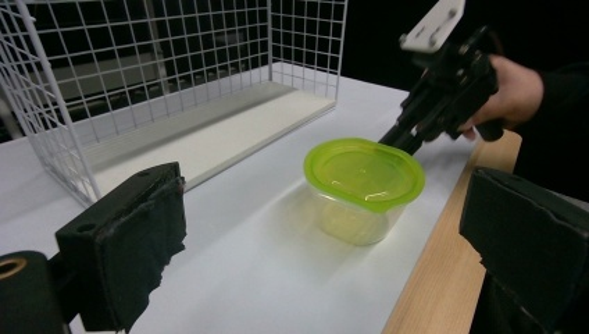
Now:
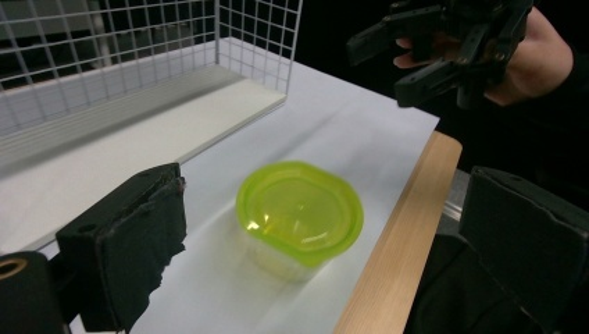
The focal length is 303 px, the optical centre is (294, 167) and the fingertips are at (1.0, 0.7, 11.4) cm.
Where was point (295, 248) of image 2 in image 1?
[362, 199]
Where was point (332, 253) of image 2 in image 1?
[399, 202]
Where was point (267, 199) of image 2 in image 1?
[331, 168]
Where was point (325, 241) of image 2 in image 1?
[389, 195]
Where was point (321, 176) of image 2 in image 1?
[377, 147]
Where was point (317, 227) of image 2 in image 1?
[381, 186]
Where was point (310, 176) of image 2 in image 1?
[367, 148]
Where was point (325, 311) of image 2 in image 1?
[395, 269]
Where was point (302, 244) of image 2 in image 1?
[368, 197]
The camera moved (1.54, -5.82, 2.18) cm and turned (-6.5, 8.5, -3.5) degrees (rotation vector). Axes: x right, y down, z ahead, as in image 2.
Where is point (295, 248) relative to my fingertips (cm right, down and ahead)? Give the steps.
Same point in image 1: (362, 199)
Lens distortion: small
With the camera's turn undone = (362, 199) rotated by (6.5, -8.5, 3.5) degrees = (315, 167)
Parallax in y = 167 - 248 = -81 px
Pixels from centre = 167 - 167 = 0 px
Depth = (focal length × move down - pixels from centre × move ahead) / parallax = (303 × (-5.82) - 0 × 2.18) / (-81) = (-1763.46 - 0) / (-81) = -1763.46 / (-81) = 21.8 cm
Right of the camera = (x - centre x) × depth / focal length = (295 - 294) × 21.8 / 303 = 0.1 cm
Down from the camera = (y - centre y) × depth / focal length = (248 - 167) × 21.8 / 303 = 5.8 cm
From the fingertips = (right, down, depth) - fingertips = (0.1, 5.8, 21.8) - (1.0, 0.7, 11.4) = (-0.9, 5.1, 10.4) cm
Between the fingers? no
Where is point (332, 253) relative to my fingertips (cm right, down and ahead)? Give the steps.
Same point in image 1: (399, 202)
Lens distortion: small
With the camera's turn undone = (399, 202) rotated by (6.5, -8.5, 3.5) degrees = (349, 171)
Parallax in y = 171 - 253 = -82 px
Pixels from centre = 171 - 167 = 4 px
Depth = (focal length × move down - pixels from centre × move ahead) / parallax = (303 × (-5.82) - 4 × 2.18) / (-82) = (-1763.46 - 8.72) / (-82) = -1772.18 / (-82) = 21.6 cm
Right of the camera = (x - centre x) × depth / focal length = (332 - 294) × 21.6 / 303 = 2.7 cm
Down from the camera = (y - centre y) × depth / focal length = (253 - 167) × 21.6 / 303 = 6.1 cm
From the fingertips = (right, down, depth) - fingertips = (2.7, 6.1, 21.6) - (1.0, 0.7, 11.4) = (1.7, 5.4, 10.2) cm
Between the fingers? no
